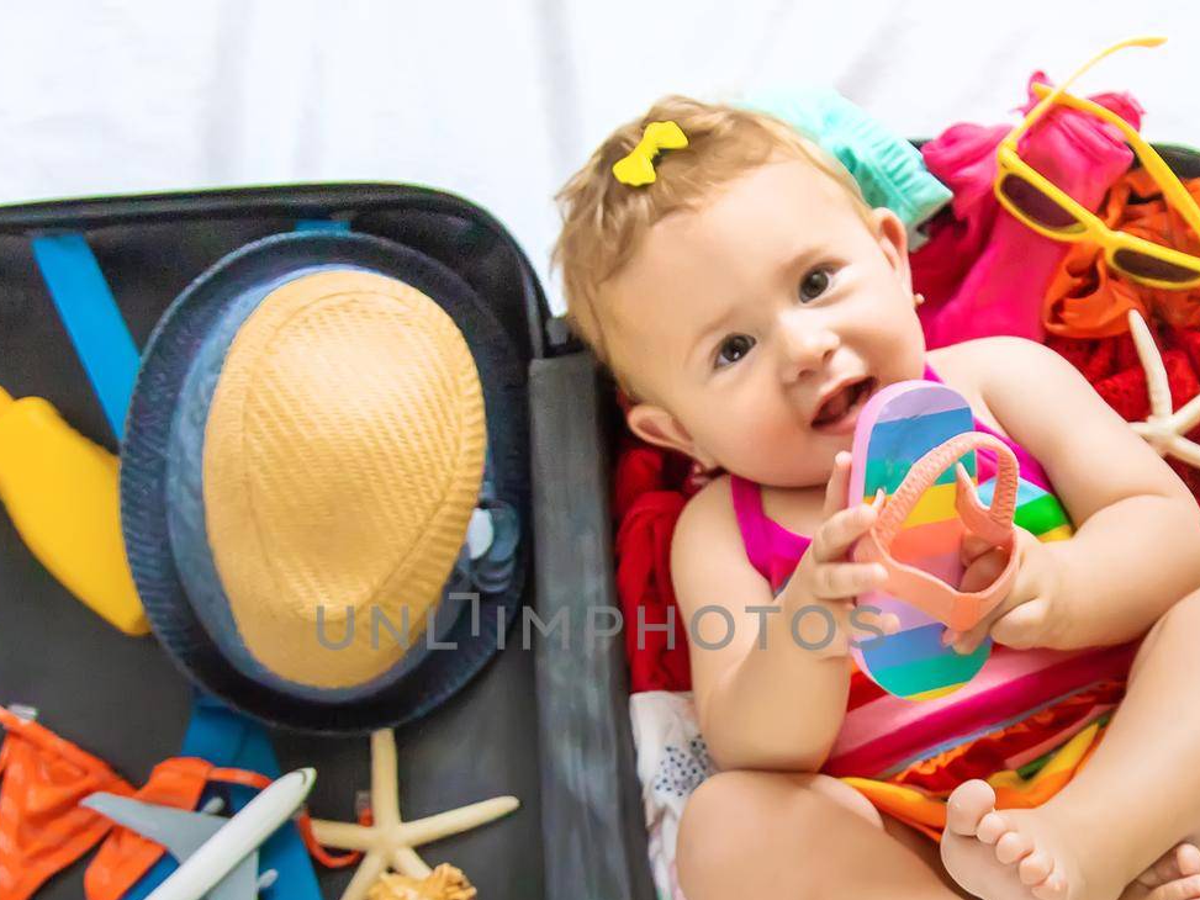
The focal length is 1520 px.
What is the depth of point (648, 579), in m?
1.06
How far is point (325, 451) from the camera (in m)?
0.98
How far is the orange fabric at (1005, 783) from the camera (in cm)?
92.4
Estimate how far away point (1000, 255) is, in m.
1.07
